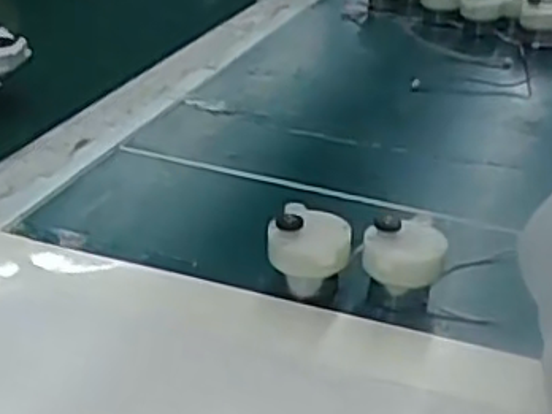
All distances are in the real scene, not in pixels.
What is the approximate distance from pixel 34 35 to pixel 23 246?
7.814 feet

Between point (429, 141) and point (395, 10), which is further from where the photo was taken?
point (395, 10)

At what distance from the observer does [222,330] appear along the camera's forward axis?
325mm

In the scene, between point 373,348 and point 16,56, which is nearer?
point 373,348

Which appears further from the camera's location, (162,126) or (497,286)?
(162,126)

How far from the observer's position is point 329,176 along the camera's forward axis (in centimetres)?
44.5

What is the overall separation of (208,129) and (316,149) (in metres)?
0.06

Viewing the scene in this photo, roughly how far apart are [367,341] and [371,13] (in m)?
0.43

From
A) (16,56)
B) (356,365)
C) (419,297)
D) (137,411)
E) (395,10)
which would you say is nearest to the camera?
(137,411)

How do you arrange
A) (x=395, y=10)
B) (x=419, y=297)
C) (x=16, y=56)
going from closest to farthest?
(x=419, y=297)
(x=16, y=56)
(x=395, y=10)

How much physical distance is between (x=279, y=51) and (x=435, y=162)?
0.589ft

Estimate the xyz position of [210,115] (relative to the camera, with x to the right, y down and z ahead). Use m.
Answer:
(-0.037, -0.052, 0.506)

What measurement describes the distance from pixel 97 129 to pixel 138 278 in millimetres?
148

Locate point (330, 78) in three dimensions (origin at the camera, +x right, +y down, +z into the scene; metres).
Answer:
(0.035, -0.081, 0.570)

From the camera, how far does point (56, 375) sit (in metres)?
0.30

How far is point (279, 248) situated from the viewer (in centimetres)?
33.9

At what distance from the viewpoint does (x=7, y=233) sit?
373 mm

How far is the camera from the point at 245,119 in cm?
49.7

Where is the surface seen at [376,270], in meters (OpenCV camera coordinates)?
(0.038, 0.024, 0.338)

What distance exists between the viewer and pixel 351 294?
358mm

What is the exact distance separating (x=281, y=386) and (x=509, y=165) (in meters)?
0.23

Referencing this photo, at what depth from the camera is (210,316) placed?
332mm

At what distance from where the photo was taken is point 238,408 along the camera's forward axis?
0.29 m
